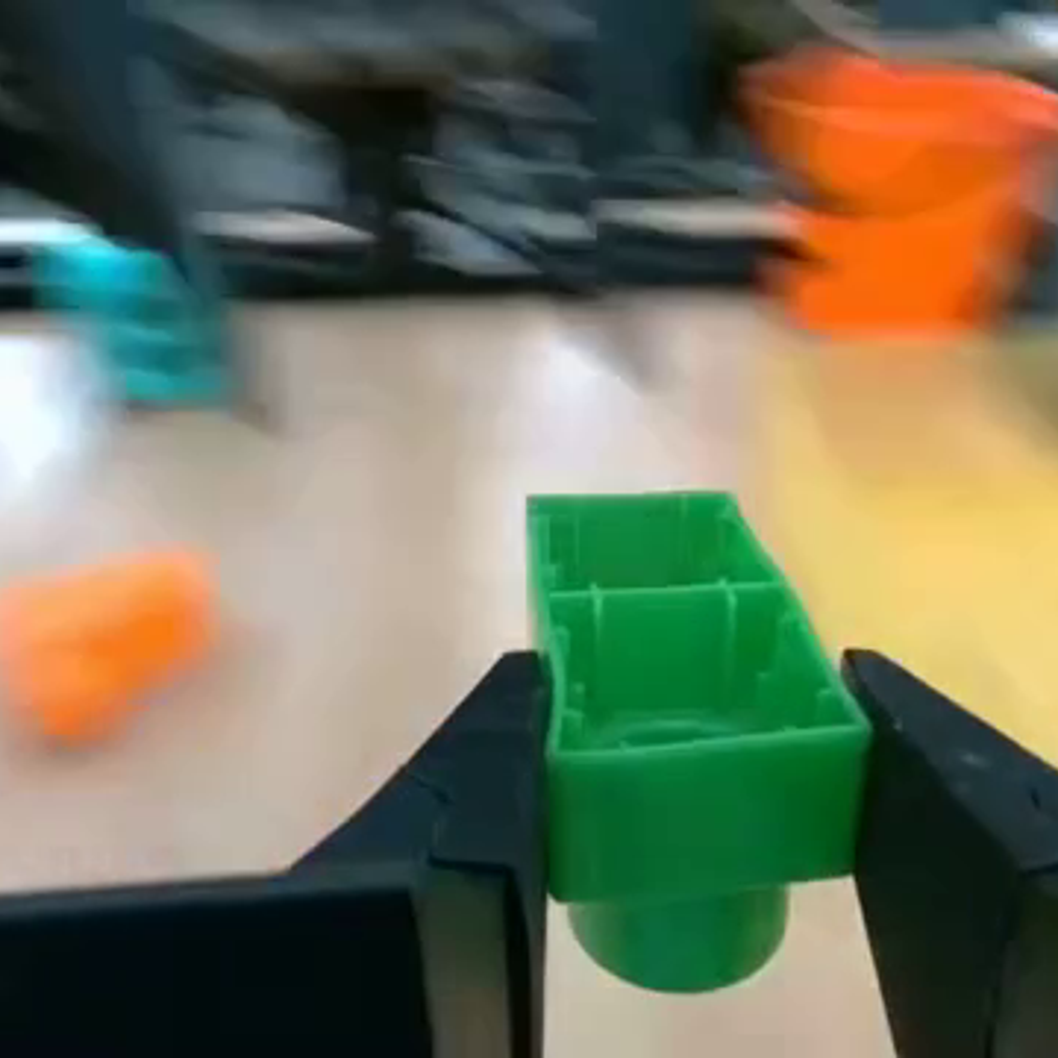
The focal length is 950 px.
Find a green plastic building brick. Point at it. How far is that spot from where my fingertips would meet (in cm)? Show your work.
Where the fingertips would meet: pixel (694, 694), depth ≈ 10.9 cm
Green plastic building brick: pixel (686, 706), depth ≈ 11.1 cm
Forward = object depth - fingertip depth = 11.1 - 10.9 = 0.2 cm
Right of the fingertips ≈ -0.1 cm
Down from the fingertips ≈ 0.2 cm
Total distance = √(forward² + right² + down²) = √(0.2² + (-0.1)² + 0.2²) = 0.3 cm
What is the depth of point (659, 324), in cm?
61.1
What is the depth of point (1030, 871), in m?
0.061
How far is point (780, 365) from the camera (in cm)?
40.9
